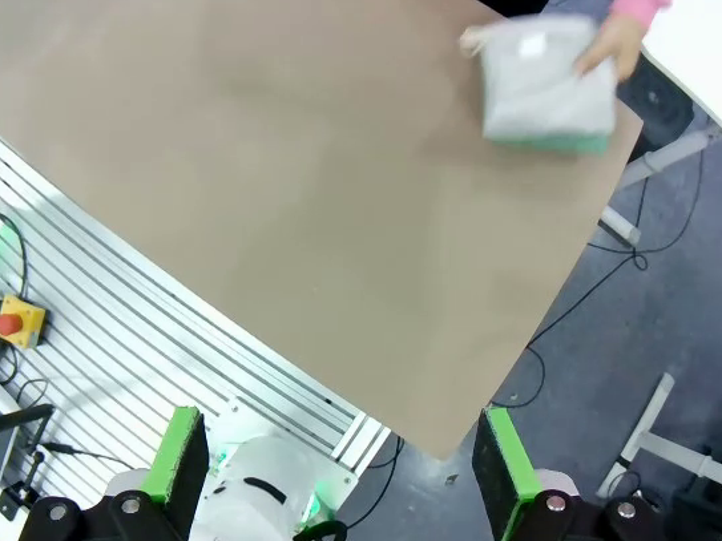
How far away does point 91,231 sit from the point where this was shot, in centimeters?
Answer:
74.9 centimeters
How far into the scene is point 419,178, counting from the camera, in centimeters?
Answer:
62.9 centimeters
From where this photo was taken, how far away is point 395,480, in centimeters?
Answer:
146.5 centimeters
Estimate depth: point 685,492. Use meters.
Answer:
1.412 meters
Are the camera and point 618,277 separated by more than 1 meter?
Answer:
yep
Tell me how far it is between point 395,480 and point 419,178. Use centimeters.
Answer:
116.0 centimeters
